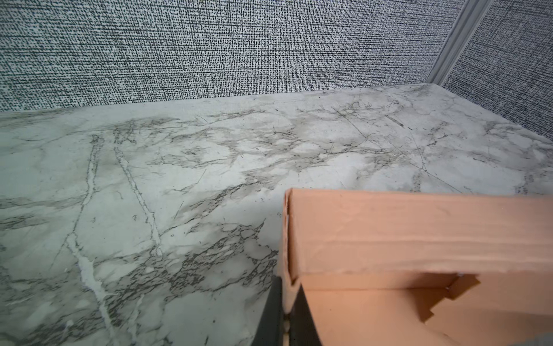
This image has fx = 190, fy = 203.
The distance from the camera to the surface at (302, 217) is 8.1 centimetres.
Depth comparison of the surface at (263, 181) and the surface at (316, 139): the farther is the surface at (316, 139).
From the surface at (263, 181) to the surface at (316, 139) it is 12.1 centimetres.
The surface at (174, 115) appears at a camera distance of 31.2 centimetres.
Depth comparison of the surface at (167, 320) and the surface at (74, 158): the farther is the surface at (74, 158).
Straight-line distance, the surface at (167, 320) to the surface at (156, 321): 0.7 centimetres.
